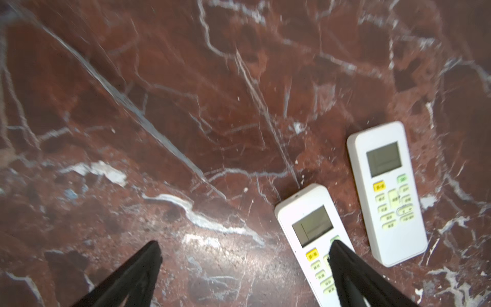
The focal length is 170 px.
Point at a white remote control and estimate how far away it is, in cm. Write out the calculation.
Position in the image: (377, 146)
Opposite edges: (373, 127), (403, 261)
Size in the image = √((403 - 373)² + (261 - 127)²) = 137 px
Real size ≈ 13.4 cm
Depth = focal length · real size / size in the image = 170 · 13.4 / 137 = 16.6 cm
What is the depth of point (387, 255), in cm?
17.6
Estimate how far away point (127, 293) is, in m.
0.071
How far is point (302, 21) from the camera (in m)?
0.171
